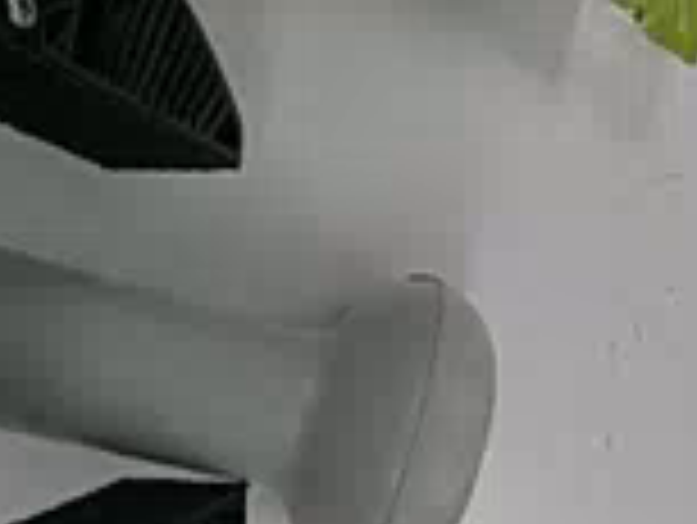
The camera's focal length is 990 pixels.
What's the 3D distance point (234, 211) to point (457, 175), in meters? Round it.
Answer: Roughly 0.06 meters
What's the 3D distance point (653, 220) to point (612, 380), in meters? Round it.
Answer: Roughly 0.05 meters
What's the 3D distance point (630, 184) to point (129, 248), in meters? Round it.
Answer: Roughly 0.15 meters
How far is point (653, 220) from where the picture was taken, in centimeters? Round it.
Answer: Roughly 31 centimeters
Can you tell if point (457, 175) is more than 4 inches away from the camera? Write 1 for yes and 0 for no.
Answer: 1
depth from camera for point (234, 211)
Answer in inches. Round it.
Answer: Roughly 10 inches
